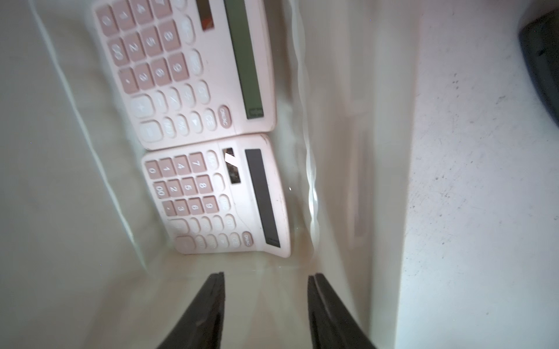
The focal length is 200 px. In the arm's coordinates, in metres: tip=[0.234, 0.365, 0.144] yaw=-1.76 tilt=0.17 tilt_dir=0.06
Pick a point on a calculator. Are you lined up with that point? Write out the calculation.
Calculator: pixel (187, 51)
Spot straight below the gripper: (275, 196)
Offset right in the picture ~ -0.076 m
Offset up in the picture ~ 0.119 m
Picture right, in the arm's axes = (cos(yaw), sin(yaw)) = (cos(-1.76), sin(-1.76)) = (-0.188, -0.982)
Picture up, in the arm's axes = (-sin(yaw), cos(yaw)) = (0.982, -0.188)
Move = offset right * picture right + offset up * picture up = -0.076 * (-0.188, -0.982) + 0.119 * (0.982, -0.188) = (0.131, 0.052) m
Target = tip + move = (0.234, 0.365) + (0.131, 0.052) = (0.365, 0.417) m
Distance to move = sqrt(0.131**2 + 0.052**2) = 0.141 m
Lined up (within 0.02 m)? 0.141 >= 0.02, so no
